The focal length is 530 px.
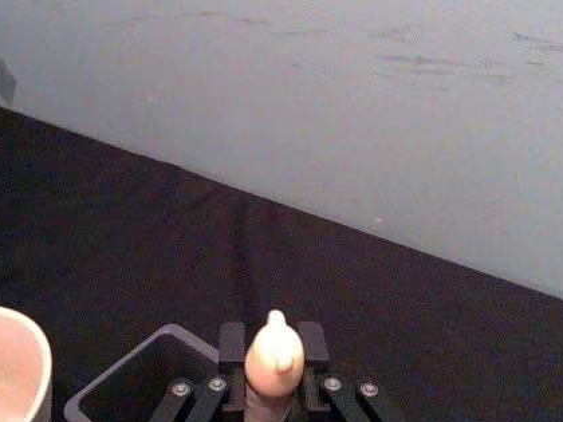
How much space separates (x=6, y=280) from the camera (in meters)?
0.432

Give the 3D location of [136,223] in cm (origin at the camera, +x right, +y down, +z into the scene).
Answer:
(-14.0, 1.1, 50.2)

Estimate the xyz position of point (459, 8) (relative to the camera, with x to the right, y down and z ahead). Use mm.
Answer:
(119, -136, 352)

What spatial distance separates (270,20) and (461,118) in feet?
0.586

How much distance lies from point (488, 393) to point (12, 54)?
2.358ft

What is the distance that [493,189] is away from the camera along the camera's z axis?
1.309 ft

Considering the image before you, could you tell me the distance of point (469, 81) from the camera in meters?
0.372

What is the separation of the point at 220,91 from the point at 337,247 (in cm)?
19.2

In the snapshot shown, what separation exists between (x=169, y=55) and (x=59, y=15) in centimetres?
18.9

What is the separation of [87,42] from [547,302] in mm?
540

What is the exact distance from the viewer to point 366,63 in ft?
1.345

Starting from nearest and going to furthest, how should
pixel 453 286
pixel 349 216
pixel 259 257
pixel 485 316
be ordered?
1. pixel 485 316
2. pixel 453 286
3. pixel 259 257
4. pixel 349 216

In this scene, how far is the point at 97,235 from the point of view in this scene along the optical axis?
48.8 cm

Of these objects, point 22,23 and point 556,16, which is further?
point 22,23

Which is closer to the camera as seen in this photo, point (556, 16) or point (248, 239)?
point (556, 16)

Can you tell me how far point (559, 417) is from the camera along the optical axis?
31.9 cm

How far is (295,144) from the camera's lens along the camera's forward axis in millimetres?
489

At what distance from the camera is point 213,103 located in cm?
52.8

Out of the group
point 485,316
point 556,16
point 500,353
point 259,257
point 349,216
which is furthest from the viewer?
point 349,216

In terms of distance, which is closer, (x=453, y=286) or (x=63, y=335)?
(x=63, y=335)

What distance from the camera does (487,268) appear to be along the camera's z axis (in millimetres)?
432

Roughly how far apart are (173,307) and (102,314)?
53mm

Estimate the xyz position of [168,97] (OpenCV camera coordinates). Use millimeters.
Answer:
(-124, -124, 563)
